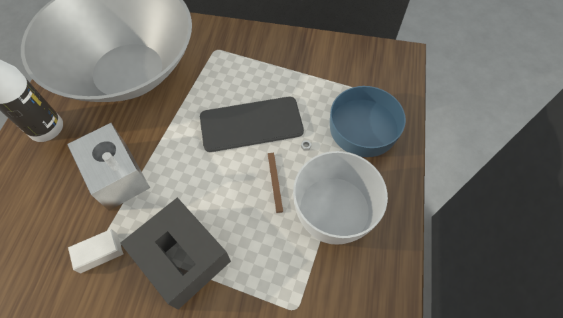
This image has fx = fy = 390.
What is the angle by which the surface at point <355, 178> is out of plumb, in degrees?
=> 12
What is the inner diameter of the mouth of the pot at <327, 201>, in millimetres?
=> 104
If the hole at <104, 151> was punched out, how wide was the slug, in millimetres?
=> 29
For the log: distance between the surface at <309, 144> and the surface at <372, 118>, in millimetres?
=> 104
